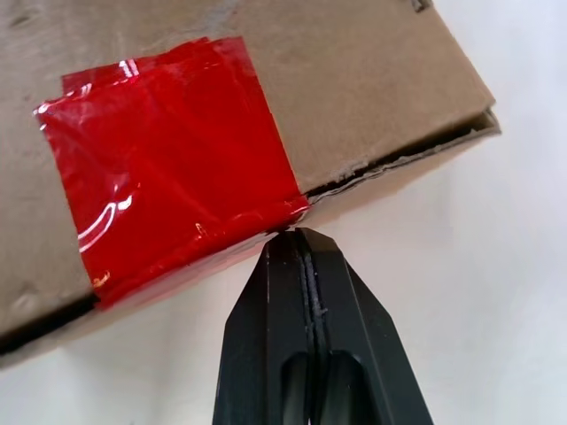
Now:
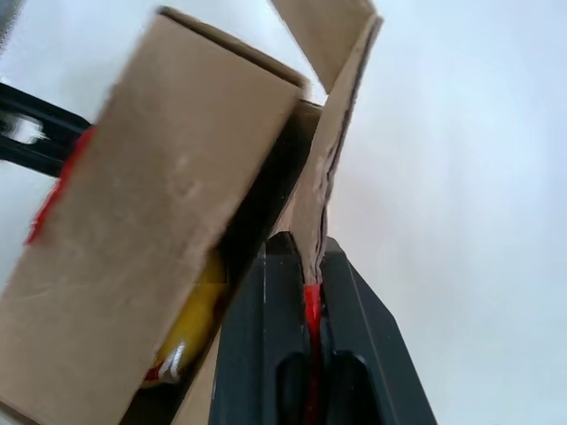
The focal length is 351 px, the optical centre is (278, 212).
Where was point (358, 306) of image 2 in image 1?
on the gripper
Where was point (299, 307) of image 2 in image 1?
on the gripper
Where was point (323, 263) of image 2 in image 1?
on the gripper
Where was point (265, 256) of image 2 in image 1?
on the gripper
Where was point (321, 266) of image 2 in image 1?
on the gripper
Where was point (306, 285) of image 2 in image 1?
on the gripper
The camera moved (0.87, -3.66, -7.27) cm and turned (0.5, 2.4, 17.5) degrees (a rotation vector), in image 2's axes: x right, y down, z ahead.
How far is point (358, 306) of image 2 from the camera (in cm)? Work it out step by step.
Same point in image 1: it moves with the camera, so can't triangulate
Depth by eye ≈ 6.3 cm
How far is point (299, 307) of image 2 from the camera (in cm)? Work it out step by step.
Same point in image 1: it moves with the camera, so can't triangulate
Depth by eye ≈ 6.1 cm
